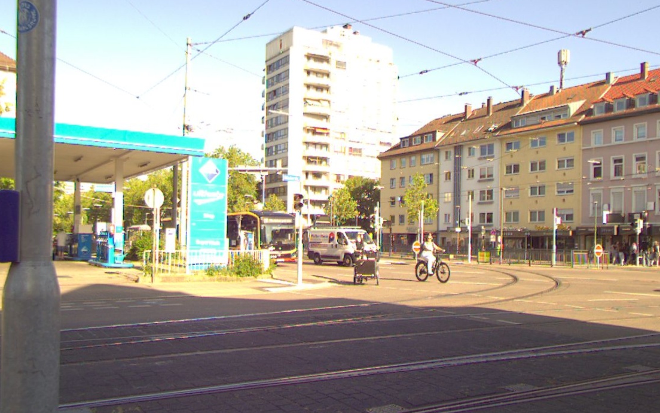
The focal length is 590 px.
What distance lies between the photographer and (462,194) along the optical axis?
7918cm

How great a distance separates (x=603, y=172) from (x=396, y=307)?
5896cm

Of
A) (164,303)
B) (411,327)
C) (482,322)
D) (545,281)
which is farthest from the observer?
(545,281)

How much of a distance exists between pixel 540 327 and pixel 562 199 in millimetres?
62175

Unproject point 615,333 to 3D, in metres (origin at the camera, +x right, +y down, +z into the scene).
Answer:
(4.15, 1.80, 8.85)

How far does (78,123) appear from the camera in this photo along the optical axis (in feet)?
69.9

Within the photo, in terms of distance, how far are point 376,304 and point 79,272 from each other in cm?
1196

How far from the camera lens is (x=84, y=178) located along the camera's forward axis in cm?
3603

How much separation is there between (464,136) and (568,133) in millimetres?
12537

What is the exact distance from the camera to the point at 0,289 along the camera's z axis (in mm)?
13810

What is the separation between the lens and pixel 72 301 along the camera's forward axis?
12.3 m

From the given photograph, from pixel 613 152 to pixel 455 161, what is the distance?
21109 millimetres

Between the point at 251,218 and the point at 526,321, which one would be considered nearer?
the point at 526,321

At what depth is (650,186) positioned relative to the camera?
195 ft

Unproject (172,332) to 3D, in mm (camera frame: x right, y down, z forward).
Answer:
(-2188, 1677, 7959)

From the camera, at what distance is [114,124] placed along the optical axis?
22.0m

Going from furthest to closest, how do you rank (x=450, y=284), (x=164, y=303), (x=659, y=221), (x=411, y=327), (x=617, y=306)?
(x=659, y=221), (x=450, y=284), (x=617, y=306), (x=164, y=303), (x=411, y=327)

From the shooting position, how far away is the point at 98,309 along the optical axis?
10.6 metres

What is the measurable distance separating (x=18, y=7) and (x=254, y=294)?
13.0m

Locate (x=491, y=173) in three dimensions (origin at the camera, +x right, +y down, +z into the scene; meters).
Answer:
(19.93, -3.87, 75.30)

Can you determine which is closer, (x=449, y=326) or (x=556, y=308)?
(x=449, y=326)

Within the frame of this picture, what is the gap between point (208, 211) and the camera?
19.7 meters

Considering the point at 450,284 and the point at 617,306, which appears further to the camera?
the point at 450,284
